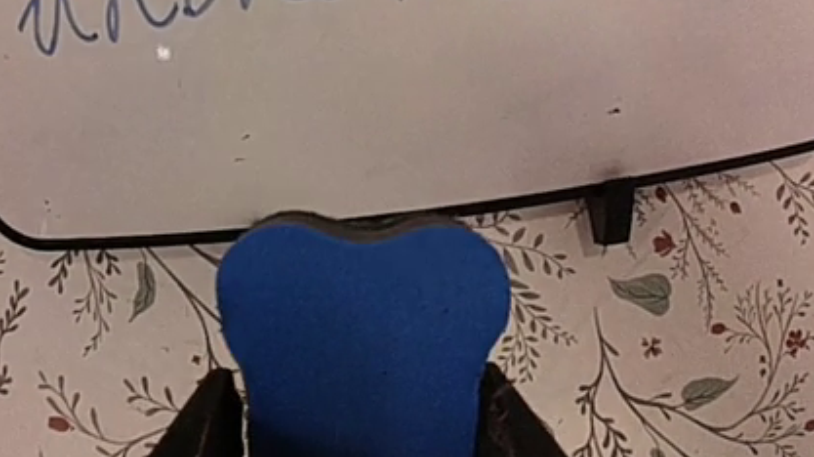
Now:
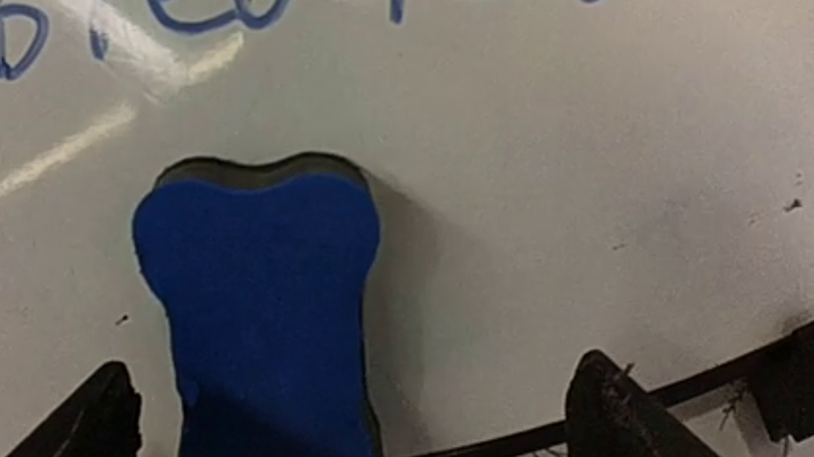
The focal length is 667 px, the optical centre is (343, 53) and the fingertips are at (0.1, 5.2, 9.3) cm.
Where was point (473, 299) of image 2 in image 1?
[422, 136]
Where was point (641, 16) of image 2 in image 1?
[533, 5]
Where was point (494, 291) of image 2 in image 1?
[434, 133]
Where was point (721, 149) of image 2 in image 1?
[571, 77]
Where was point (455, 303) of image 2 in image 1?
[413, 137]
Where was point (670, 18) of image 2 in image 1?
[551, 7]
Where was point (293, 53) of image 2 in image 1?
[346, 13]
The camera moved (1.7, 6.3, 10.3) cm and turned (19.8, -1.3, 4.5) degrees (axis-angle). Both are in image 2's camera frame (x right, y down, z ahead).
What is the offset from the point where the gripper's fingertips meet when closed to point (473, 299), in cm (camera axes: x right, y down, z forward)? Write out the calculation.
In image 1: (422, 136)
Lens distortion: too large to triangulate
Depth ~ 12.0 cm
Right of the camera ~ 2.5 cm
Down from the camera ~ 4.7 cm
From the fingertips = (right, down, depth) - fingertips = (2.5, 4.7, 12.0) - (0.1, 5.2, 9.3) = (2.4, -0.5, 2.7) cm
Between the fingers? no
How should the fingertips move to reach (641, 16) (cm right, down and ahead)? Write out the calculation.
In image 1: (533, 5)
Lens distortion: significant, but it mostly cancels in the depth
Without the rotation = (533, 5) rotated by (-19.8, 1.3, -4.5) degrees = (561, 224)
Disparity in y = 224 - 16 = 208 px
Pixels from centre = 224 - 53 = 171 px
Depth = (focal length * move down - pixels from centre * move ahead) / disparity = (667 * 6.3 - 171 * 10.3) / 208 = (4202.1 - 1761.3) / 208 = 2440.8 / 208 = 11.7 cm
Right of the camera ~ 5.6 cm
Down from the camera ~ -0.7 cm
From the fingertips = (right, down, depth) - fingertips = (5.6, -0.7, 11.7) - (0.1, 5.2, 9.3) = (5.5, -5.9, 2.4) cm
Between the fingers? no
